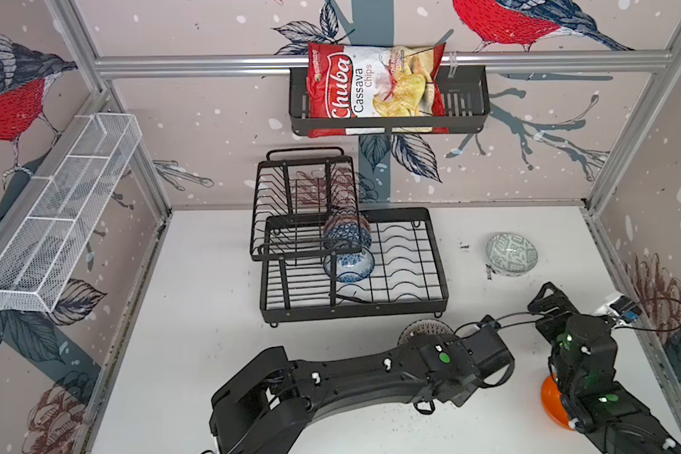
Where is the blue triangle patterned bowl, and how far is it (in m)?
(347, 230), 1.125 m
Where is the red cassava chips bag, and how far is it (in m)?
(352, 89), 0.913 m
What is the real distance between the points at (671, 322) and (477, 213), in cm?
51.5
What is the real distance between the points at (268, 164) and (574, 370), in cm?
71.1
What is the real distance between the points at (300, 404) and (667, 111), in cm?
106.2
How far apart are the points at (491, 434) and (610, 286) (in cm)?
49.3
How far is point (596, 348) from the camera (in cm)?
60.7
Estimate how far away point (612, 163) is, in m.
1.174
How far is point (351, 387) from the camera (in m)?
0.507
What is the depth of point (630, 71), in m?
0.991
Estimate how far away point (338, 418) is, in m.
0.872
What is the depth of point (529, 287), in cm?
107.3
